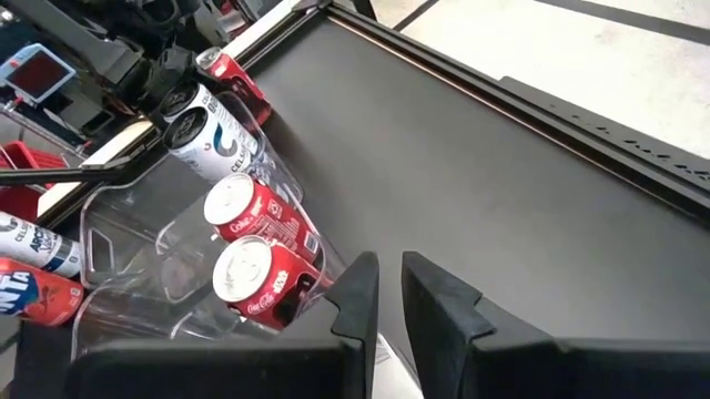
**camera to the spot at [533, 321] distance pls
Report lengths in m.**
0.294

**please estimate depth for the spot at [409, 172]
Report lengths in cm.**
42.3

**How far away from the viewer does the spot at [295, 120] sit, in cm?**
56.3

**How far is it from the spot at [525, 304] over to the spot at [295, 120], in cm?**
41.2

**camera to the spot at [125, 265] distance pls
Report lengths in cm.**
45.7

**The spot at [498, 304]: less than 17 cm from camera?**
no

